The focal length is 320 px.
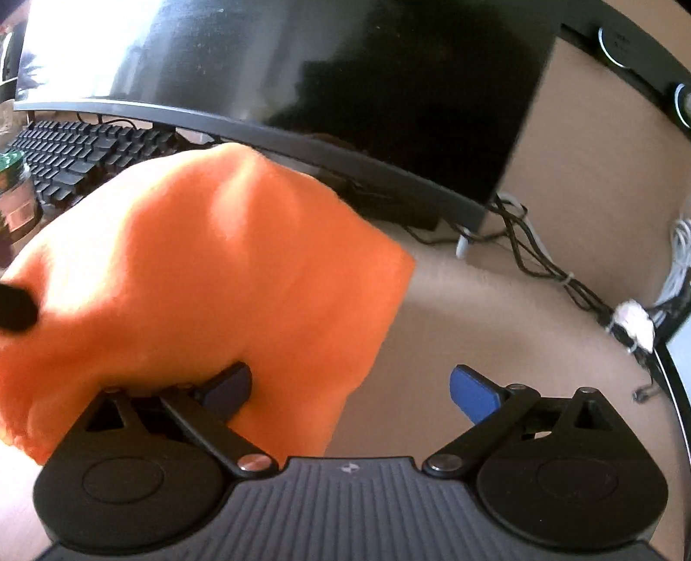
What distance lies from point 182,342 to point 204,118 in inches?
7.72

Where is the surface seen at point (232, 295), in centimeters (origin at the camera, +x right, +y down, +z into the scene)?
(-3.9, 0.5, 10.7)

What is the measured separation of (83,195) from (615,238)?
1.999 ft

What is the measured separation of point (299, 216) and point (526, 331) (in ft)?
0.808

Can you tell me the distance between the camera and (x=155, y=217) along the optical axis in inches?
3.75

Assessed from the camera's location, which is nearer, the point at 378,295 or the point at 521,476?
the point at 521,476

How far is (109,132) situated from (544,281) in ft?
1.782

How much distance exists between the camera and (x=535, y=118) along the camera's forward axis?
0.964 ft

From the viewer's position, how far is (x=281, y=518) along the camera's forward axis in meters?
0.041

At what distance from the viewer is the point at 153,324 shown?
0.287ft

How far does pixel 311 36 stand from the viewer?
0.550 feet

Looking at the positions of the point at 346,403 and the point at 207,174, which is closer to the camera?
the point at 207,174

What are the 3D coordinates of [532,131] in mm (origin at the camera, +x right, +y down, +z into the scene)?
(216, -178, 303)

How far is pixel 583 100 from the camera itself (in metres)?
0.257

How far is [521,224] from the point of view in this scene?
0.954ft

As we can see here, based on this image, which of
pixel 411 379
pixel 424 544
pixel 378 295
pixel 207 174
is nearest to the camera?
pixel 424 544

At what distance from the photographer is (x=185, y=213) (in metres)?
0.102

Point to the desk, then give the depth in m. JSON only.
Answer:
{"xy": [497, 311], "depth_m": 0.279}
